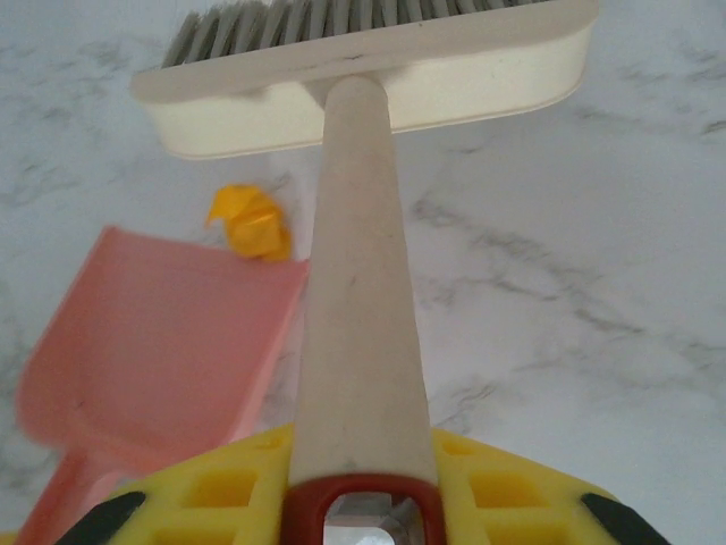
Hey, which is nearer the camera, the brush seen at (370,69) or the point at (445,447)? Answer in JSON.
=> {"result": "point at (445,447)"}
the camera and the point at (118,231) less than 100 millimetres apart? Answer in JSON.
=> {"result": false}
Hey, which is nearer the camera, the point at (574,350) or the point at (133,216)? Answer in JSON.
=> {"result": "point at (574,350)"}
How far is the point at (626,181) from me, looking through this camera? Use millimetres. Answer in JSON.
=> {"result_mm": 218}
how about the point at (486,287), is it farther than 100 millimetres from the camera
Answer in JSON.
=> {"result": true}
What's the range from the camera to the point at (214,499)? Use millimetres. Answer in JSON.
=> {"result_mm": 73}
